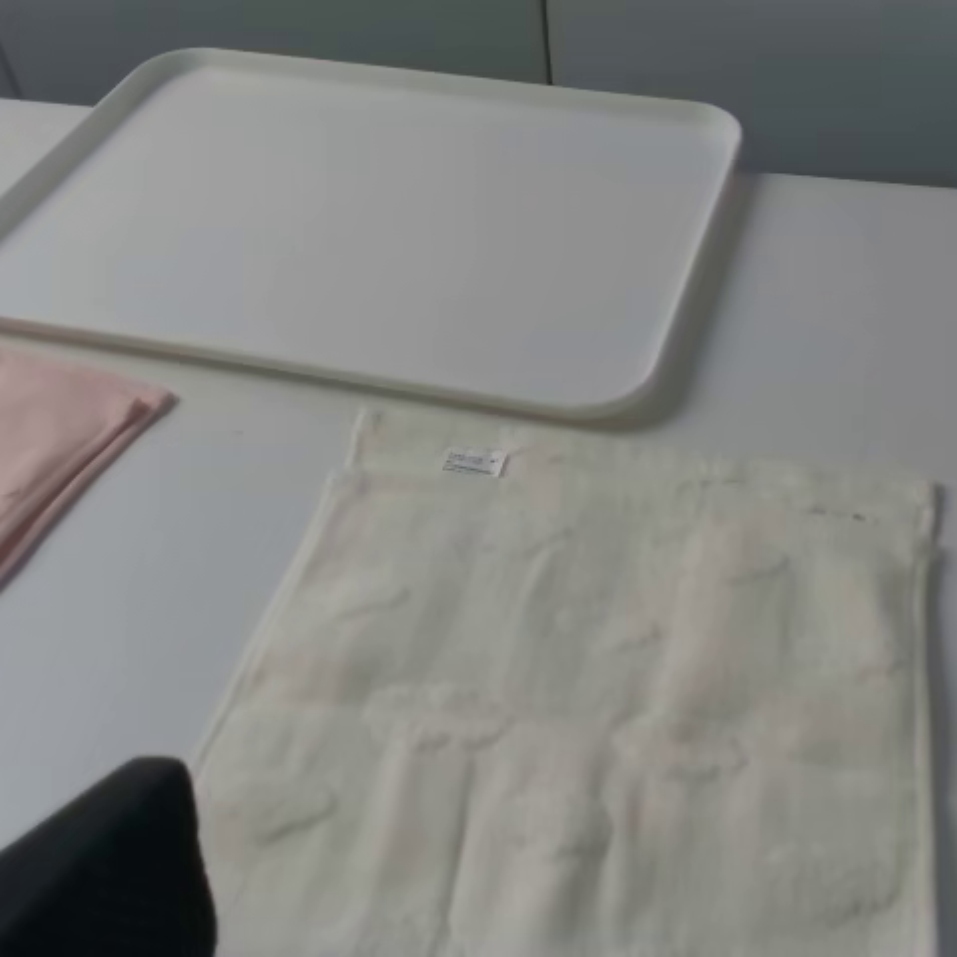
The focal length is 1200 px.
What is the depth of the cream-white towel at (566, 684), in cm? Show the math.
True span ≈ 23.7 cm
Edge pixels: (236, 684), (924, 684)
Apparent span = 924 - 236 = 688 px
Distance from the camera = focal length * true span / apparent span = 1200 * 23.7 / 688 = 41.3 cm
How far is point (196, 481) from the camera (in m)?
0.494
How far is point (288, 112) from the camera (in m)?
0.685
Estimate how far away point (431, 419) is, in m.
0.513
